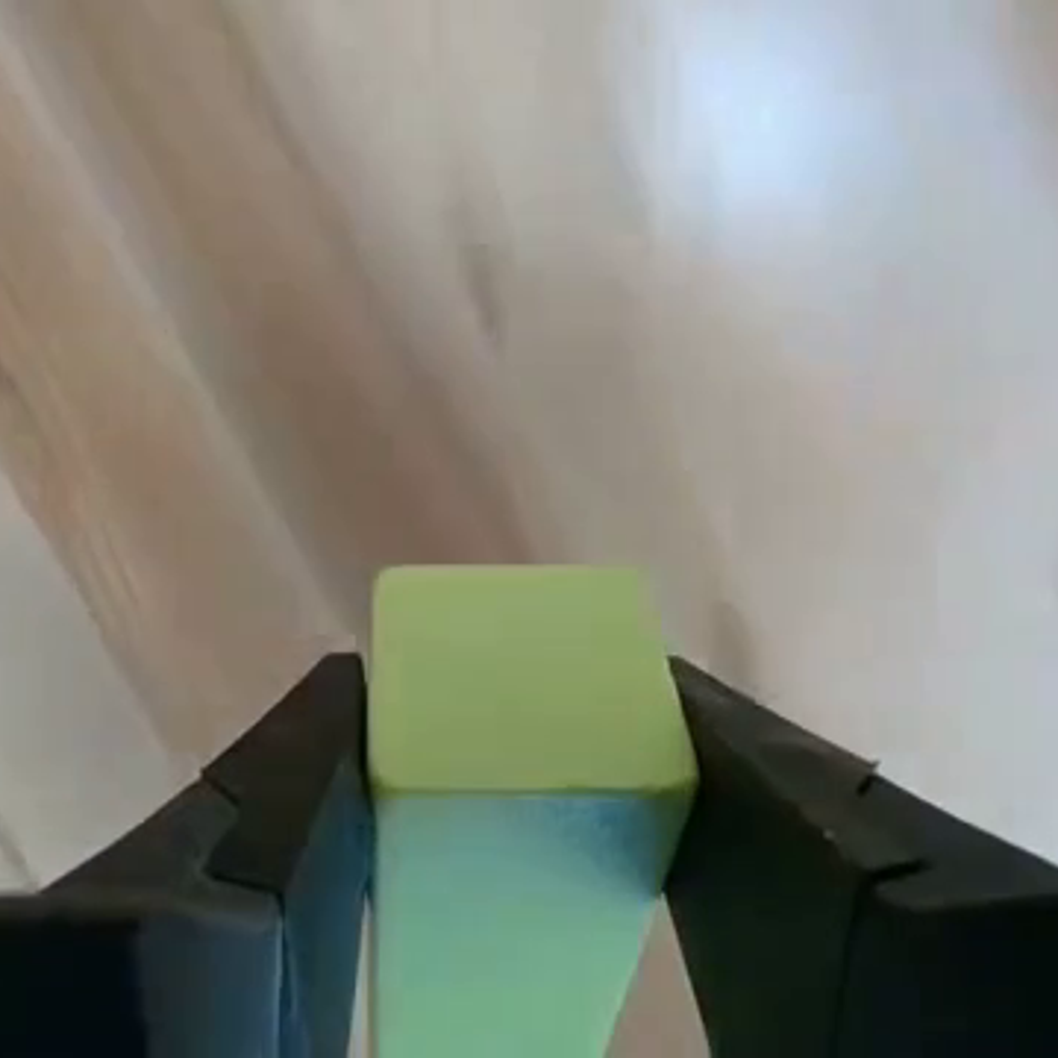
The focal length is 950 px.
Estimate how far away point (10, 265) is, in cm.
16.1
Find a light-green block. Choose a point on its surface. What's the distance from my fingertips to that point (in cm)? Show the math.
Where the fingertips would meet: at (506, 695), depth ≈ 10.9 cm
Light-green block: at (521, 692), depth ≈ 8.7 cm
Forward = object depth - fingertip depth = 8.7 - 10.9 = -2.2 cm
Right of the fingertips ≈ -0.1 cm
Down from the fingertips ≈ -0.4 cm
Distance = √(forward² + right² + down²) = √((-2.2)² + (-0.1)² + (-0.4)²) = 2.2 cm
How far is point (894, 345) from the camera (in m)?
0.139
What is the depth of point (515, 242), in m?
0.146
